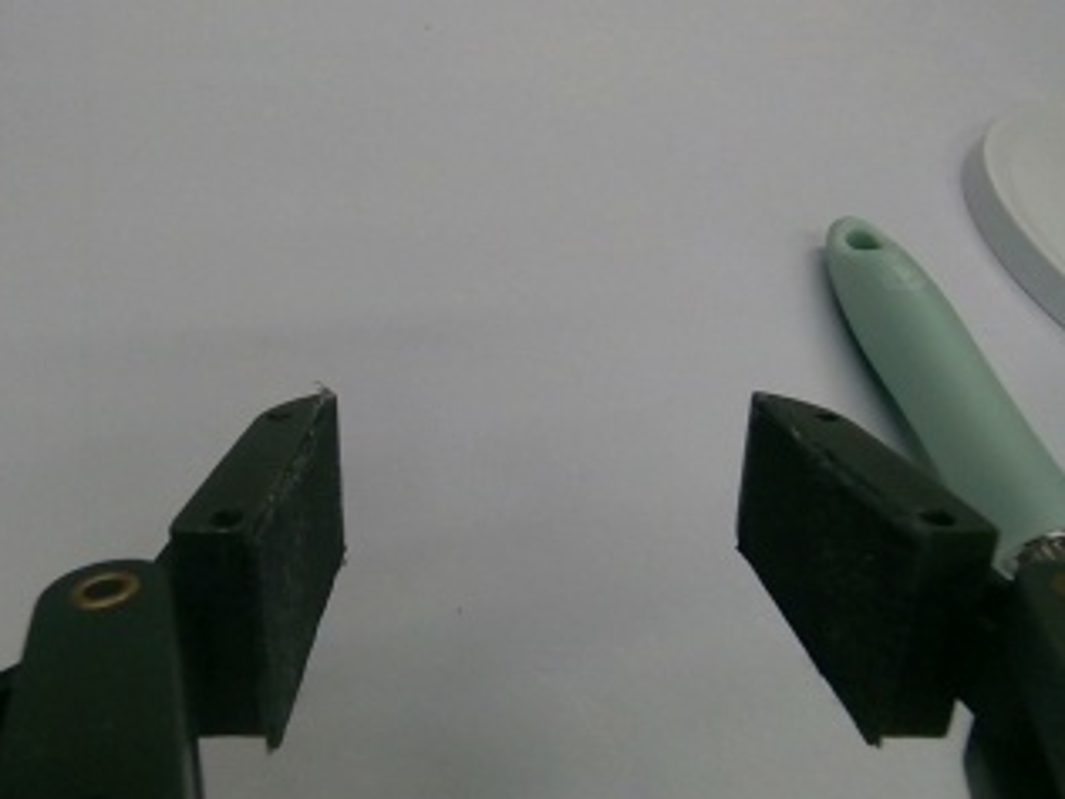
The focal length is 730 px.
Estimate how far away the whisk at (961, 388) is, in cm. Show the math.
Real span ~ 2.5 cm
Edges: (907, 426), (993, 367)
Apparent span = sqrt((993 - 907)**2 + (426 - 367)**2) = 104 px
Depth = focal length * real span / apparent span = 730 * 2.5 / 104 = 17.5 cm
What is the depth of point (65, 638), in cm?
6.1
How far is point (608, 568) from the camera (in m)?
0.16
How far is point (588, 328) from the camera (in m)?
0.20
